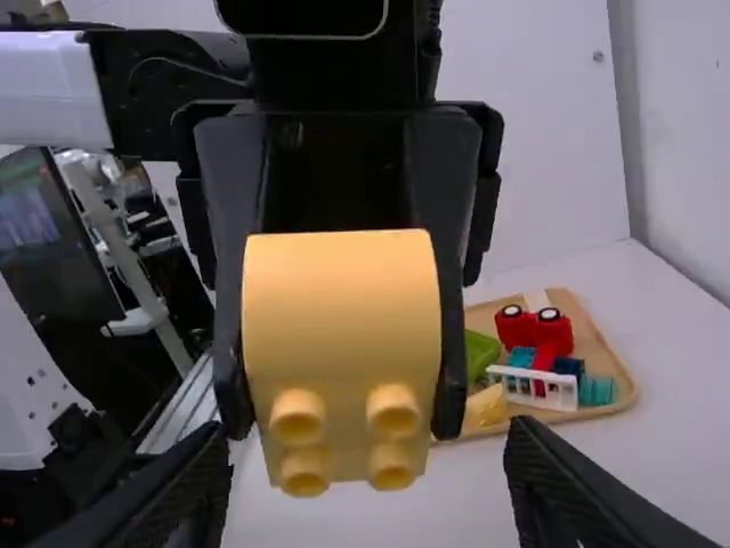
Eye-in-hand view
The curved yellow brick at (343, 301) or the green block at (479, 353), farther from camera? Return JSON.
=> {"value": "green block"}
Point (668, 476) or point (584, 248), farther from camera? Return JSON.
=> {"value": "point (584, 248)"}
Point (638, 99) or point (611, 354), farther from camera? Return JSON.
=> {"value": "point (638, 99)"}
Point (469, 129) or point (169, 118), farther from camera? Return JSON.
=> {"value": "point (169, 118)"}
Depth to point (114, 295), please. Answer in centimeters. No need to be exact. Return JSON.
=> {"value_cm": 93}
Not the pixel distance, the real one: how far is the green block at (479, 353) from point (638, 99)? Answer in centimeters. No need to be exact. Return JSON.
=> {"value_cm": 48}
